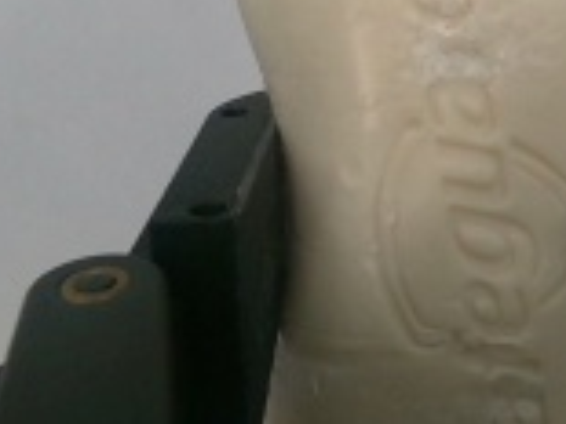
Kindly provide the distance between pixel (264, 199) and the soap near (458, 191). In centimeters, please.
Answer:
Roughly 2.1 cm in a straight line.
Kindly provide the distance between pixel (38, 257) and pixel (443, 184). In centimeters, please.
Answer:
Roughly 11.9 cm in a straight line.
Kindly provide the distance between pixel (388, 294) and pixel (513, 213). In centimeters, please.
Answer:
Roughly 1.6 cm in a straight line.
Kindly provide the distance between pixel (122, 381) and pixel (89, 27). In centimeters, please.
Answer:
Roughly 12.9 cm in a straight line.
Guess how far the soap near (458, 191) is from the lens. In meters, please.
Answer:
About 0.083 m.
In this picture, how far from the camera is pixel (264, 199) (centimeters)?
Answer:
8.8 cm or so.
